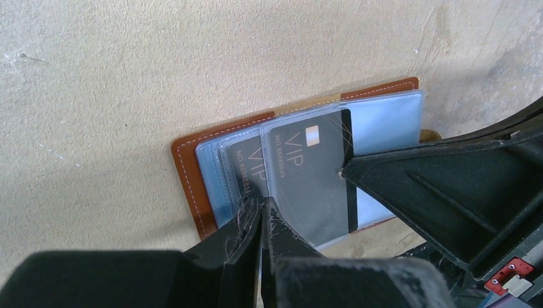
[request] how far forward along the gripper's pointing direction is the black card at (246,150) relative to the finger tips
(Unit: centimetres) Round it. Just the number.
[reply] 2
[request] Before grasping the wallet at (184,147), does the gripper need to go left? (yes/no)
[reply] yes
